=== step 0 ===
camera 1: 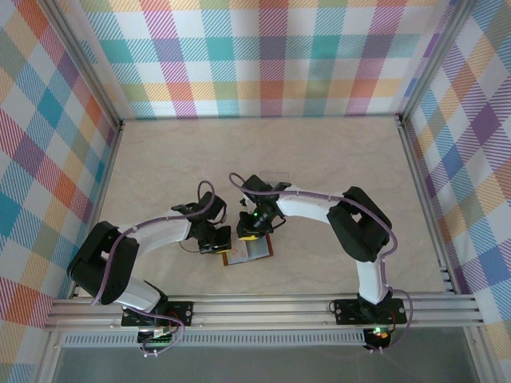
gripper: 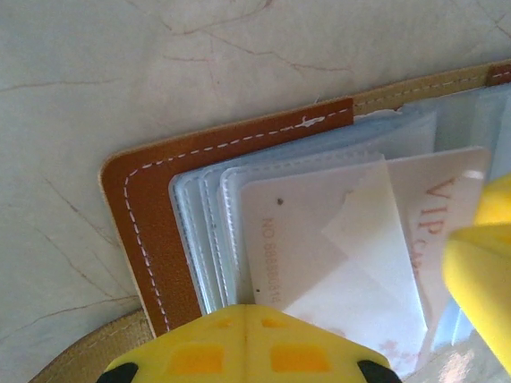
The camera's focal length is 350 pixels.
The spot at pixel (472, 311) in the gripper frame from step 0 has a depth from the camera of 2.9 inches.
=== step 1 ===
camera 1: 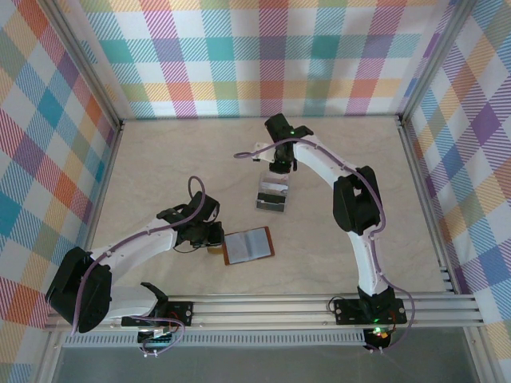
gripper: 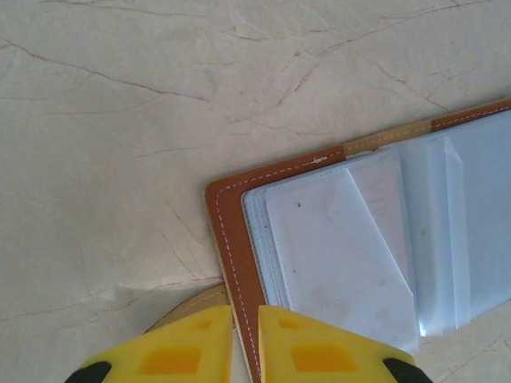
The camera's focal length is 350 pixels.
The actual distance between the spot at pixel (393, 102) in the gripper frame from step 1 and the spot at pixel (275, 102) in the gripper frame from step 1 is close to 2.1 inches.
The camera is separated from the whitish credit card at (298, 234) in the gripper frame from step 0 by 3.3 inches.
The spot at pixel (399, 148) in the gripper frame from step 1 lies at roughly 5.7 inches from the camera.
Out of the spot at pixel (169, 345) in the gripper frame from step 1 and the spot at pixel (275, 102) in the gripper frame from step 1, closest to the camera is the spot at pixel (169, 345) in the gripper frame from step 1.
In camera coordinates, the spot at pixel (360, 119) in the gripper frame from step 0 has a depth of 3.4 inches.
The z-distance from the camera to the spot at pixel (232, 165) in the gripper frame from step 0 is 2.9 inches.
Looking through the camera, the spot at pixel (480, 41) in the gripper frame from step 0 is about 3.8 inches away.
